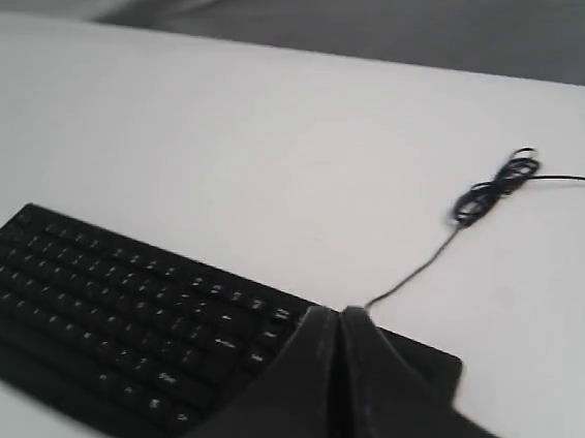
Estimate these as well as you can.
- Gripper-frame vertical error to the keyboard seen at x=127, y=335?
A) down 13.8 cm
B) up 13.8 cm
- A
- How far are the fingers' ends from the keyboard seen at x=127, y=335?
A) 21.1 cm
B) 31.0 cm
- B
